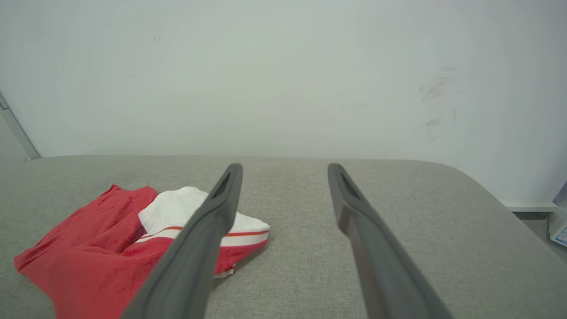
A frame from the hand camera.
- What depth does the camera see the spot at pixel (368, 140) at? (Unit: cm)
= 64.9
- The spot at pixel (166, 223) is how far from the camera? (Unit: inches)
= 9.4
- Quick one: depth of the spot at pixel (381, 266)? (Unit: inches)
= 2.4
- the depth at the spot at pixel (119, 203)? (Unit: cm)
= 31.8
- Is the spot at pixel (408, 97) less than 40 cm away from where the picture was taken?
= No
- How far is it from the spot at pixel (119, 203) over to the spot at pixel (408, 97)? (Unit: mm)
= 680
